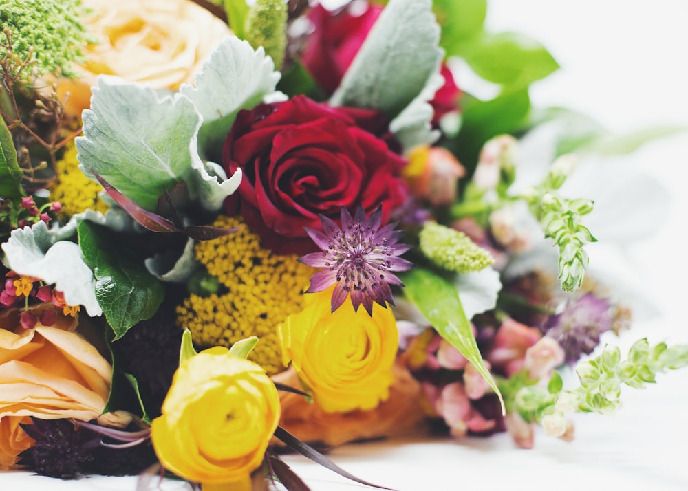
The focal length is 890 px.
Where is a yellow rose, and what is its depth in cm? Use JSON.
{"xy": [217, 418], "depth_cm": 26.9}
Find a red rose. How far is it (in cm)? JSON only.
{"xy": [309, 168], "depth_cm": 31.8}
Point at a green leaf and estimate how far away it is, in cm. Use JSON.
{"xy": [445, 315], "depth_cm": 31.4}
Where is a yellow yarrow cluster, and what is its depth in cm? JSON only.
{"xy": [245, 293], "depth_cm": 31.5}
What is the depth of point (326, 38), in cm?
39.4
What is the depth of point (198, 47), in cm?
33.2
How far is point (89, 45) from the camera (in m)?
0.326
